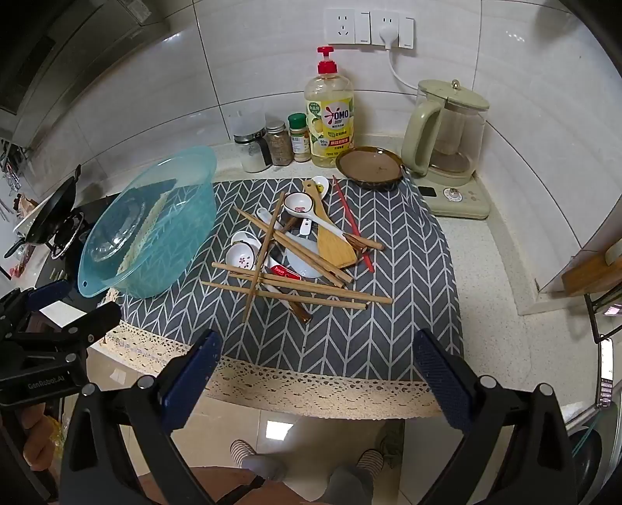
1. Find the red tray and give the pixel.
I can't spot any red tray.
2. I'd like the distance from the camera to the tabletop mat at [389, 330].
Somewhere near 28.6cm.
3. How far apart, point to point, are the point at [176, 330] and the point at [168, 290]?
Straight line: 8.1cm.
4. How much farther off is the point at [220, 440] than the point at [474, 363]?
The point at [220, 440] is 55.0cm farther back.
